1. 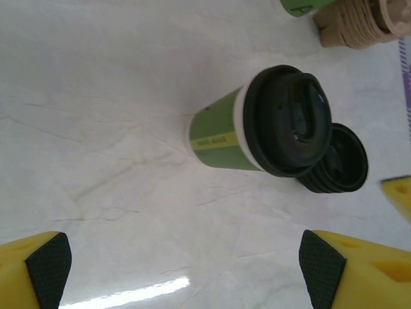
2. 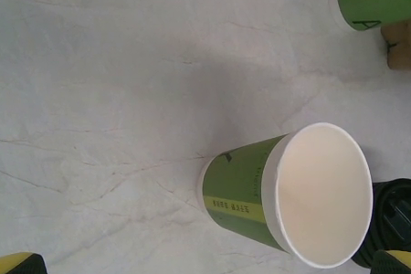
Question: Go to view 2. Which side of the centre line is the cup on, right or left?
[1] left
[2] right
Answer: [2] right

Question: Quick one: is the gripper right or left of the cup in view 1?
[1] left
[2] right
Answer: [1] left

